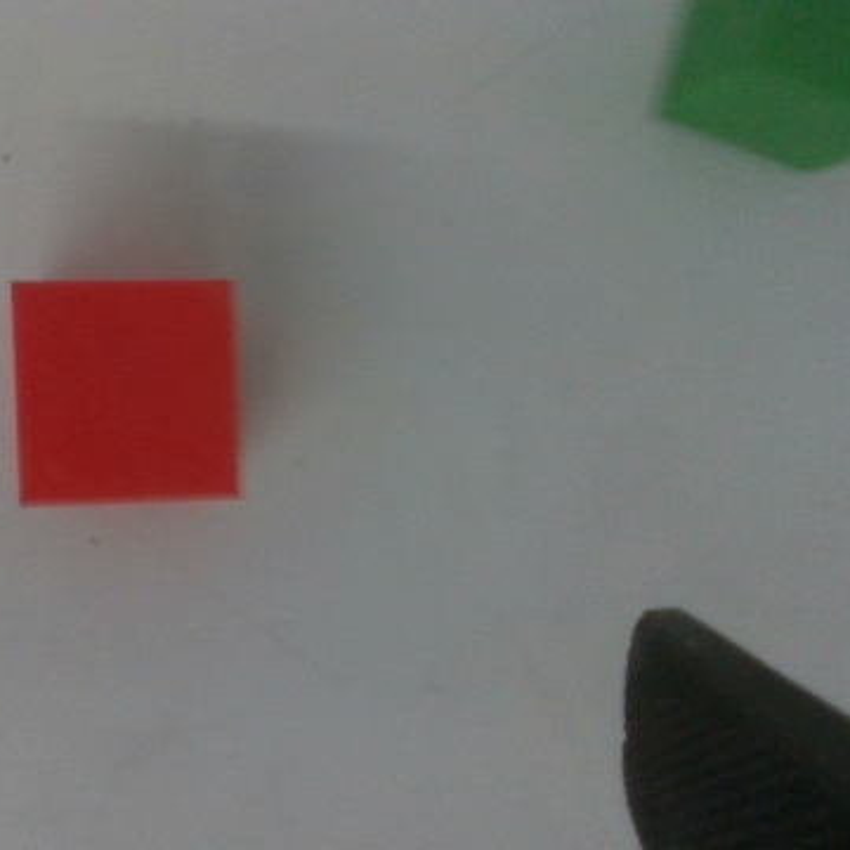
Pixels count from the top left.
> How far to go forward till I'm level with the green cube at pixel column 808, row 69? In centimeters, please. A rough figure will do. Leave out the unit.
17
> Measure the sideways offset of the red cube at pixel column 126, row 388 from the jaws. In centimeters, please. A rough figure will do. Leave out the unit. Count right as positive.
-4
> What is the forward (approach-axis) distance from the jaw tips to the red cube at pixel column 126, row 388? In centimeters, please. A rough figure will do. Leave out the unit.
13
> how far is the green cube at pixel column 808, row 69 off the gripper centerline, left or right? In centimeters, please. A rough figure will do. Leave out the unit. Count right as positive.
+13
